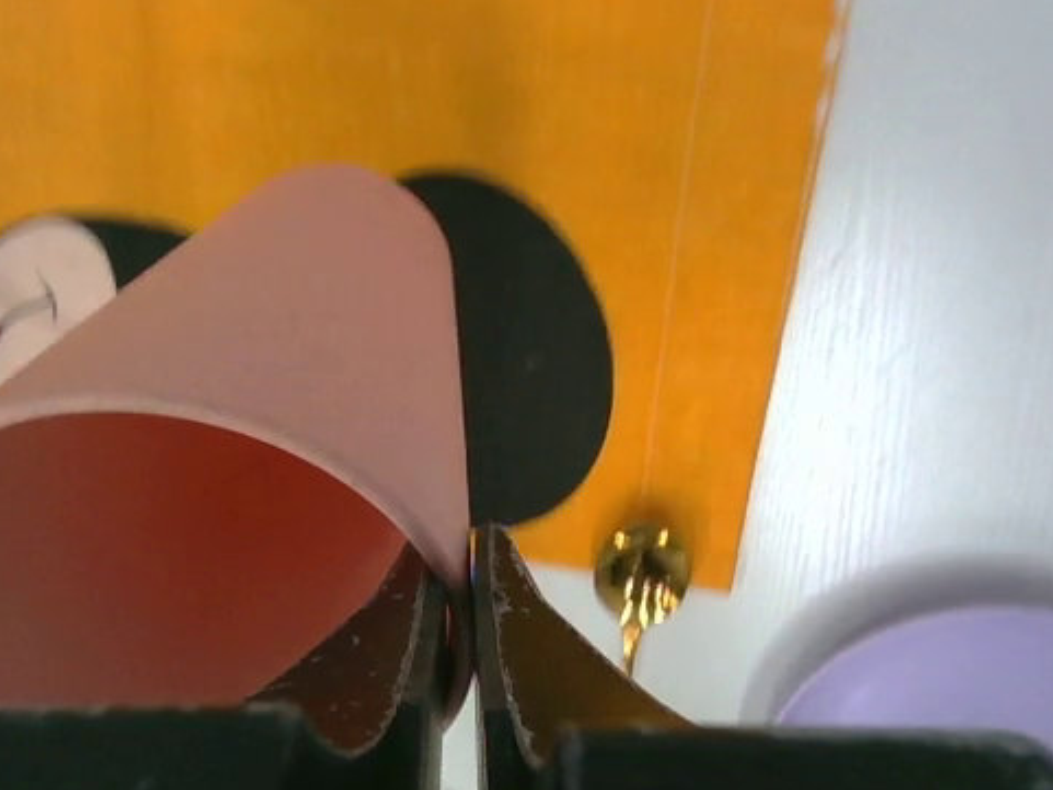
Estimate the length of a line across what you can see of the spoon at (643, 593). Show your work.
Physical span ~ 4.0 cm
Endpoints: (606, 606), (691, 577)
Span in the image = sqrt((691 - 606)**2 + (606 - 577)**2) = 90 px
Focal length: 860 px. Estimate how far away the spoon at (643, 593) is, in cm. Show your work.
Depth = focal length * physical span / span in the image = 860 * 4.0 / 90 = 38.2 cm
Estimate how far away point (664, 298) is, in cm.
36.1
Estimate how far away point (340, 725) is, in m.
0.070
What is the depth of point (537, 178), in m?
0.358
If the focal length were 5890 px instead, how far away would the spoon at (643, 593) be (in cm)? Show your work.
Depth = focal length * physical span / span in the image = 5890 * 4.0 / 90 = 261.8 cm
